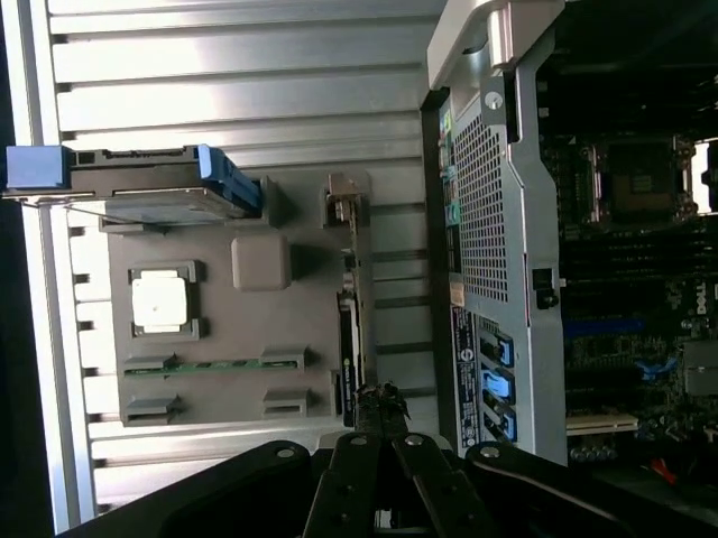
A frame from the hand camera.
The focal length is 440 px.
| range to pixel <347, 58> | 37.1 cm |
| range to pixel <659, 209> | 36.3 cm |
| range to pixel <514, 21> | 21.0 cm |
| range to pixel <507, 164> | 22.4 cm |
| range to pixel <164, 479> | 37.9 cm |
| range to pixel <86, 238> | 36.9 cm |
